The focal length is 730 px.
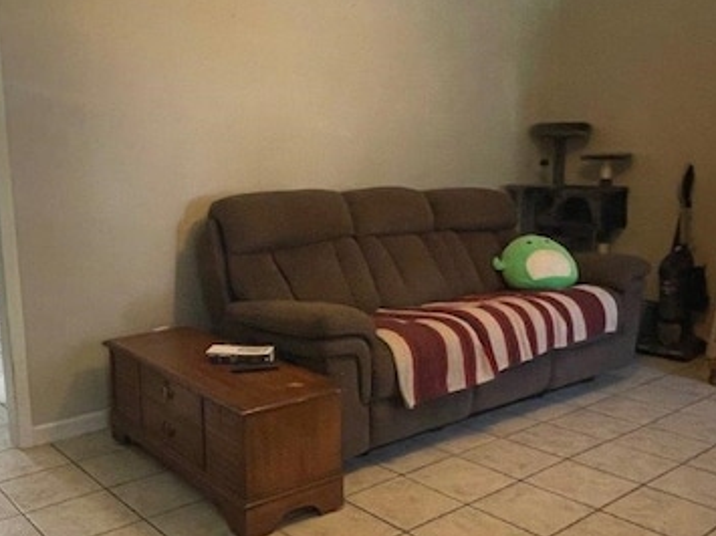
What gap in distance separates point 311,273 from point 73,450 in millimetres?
1285

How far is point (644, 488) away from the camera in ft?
8.67

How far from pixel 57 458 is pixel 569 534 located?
1.90 metres

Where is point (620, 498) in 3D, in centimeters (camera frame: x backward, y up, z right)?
(-256, -79, 89)

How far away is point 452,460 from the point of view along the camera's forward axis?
2.86m

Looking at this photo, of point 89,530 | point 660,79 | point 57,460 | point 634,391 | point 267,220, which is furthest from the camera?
point 660,79

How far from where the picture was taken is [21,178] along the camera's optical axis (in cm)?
272

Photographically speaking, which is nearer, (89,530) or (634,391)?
(89,530)

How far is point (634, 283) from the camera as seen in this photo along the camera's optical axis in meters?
3.86

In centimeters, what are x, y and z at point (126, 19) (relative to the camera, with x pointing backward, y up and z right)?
(-296, 102, -96)

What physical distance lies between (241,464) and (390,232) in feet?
5.98

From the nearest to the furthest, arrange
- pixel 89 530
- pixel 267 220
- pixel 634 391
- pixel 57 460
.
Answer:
pixel 89 530
pixel 57 460
pixel 267 220
pixel 634 391

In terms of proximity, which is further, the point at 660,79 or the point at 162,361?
the point at 660,79

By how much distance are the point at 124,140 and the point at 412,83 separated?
1.84 meters

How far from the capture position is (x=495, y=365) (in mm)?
3089

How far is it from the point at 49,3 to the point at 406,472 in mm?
2264

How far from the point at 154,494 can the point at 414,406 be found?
1.03 meters

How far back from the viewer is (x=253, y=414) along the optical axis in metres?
2.13

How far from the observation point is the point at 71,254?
2.89 meters

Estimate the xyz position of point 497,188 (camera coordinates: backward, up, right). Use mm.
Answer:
(-4855, 505, 878)

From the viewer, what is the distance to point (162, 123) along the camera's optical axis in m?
3.12

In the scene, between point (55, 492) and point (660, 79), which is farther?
point (660, 79)

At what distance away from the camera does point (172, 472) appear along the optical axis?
259 cm
